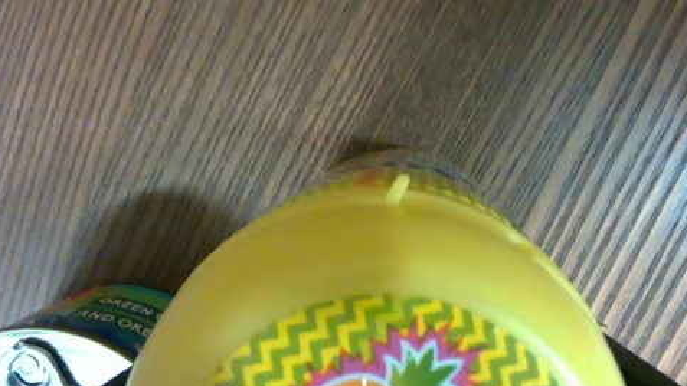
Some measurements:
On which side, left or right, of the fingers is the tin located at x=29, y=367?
Hmm, left.

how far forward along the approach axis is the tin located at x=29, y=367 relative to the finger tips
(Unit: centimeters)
Something like 1 centimeter.

